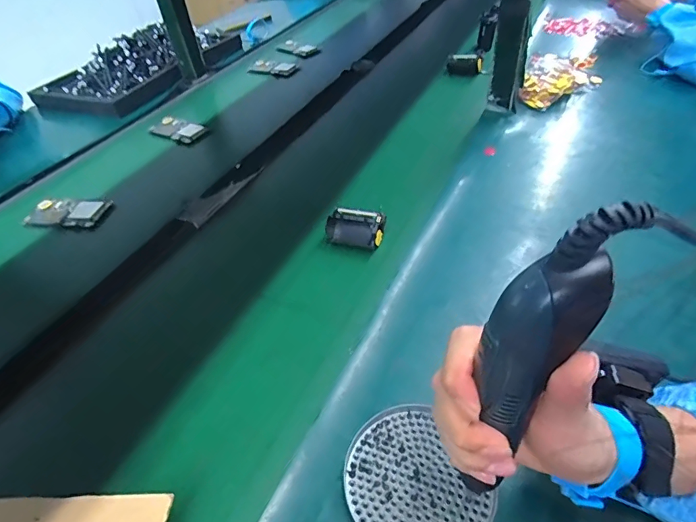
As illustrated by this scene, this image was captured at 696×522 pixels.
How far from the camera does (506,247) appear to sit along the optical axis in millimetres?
541

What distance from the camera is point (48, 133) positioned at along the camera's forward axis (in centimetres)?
101.0

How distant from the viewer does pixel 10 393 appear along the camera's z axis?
0.57 m

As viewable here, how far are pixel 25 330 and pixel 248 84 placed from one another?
72.1cm

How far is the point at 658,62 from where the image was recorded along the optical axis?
832 millimetres

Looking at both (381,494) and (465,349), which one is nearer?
(465,349)

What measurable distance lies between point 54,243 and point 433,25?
0.97 m

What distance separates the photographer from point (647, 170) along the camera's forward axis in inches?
25.41

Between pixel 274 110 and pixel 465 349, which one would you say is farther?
pixel 274 110

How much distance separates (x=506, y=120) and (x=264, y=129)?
610 millimetres

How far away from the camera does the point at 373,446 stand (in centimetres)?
36.0

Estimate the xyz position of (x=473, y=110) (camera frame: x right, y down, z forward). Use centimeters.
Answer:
(22.2, -26.7, 76.7)

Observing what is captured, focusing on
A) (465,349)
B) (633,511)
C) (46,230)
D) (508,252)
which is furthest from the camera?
(46,230)

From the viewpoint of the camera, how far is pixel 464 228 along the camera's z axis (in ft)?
1.82

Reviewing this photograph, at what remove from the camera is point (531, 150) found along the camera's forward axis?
2.285 ft

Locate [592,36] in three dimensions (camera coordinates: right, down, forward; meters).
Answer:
(0.581, -0.534, 1.028)

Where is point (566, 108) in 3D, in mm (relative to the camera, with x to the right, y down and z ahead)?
(398, -278, 790)

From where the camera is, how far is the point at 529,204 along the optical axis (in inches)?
23.67

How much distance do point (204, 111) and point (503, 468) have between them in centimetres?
107.8

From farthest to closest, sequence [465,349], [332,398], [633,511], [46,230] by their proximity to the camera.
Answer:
1. [46,230]
2. [332,398]
3. [633,511]
4. [465,349]

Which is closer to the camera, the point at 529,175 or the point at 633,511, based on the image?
the point at 633,511

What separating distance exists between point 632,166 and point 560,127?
0.457 feet

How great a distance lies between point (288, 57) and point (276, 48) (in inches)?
3.11
